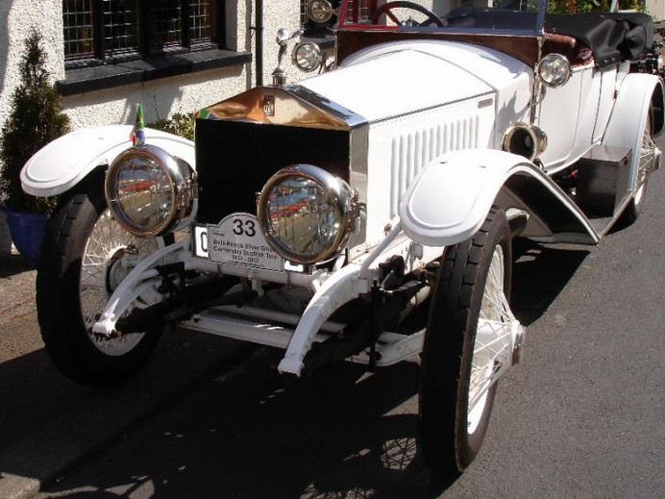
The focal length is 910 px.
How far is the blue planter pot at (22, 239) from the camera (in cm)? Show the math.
Edges: (29, 211), (30, 267)
Physical size ≈ 32.7 cm
Apparent size = √((30 - 29)² + (267 - 211)²) = 56 px
Distance = focal length · physical size / apparent size = 910 · 32.7 / 56 = 531.4 cm
